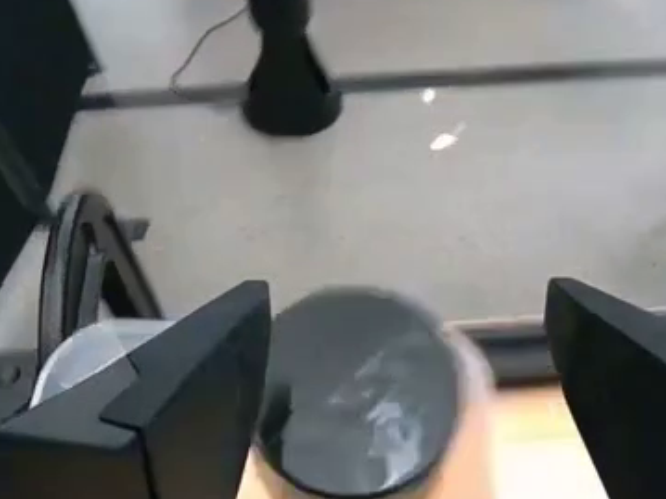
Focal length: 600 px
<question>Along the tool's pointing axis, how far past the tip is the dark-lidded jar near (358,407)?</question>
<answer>Around 2.0 centimetres to go.</answer>
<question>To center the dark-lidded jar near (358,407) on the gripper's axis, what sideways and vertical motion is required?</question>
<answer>It's 0.7 centimetres to the left and 3.7 centimetres down in the gripper's frame.</answer>
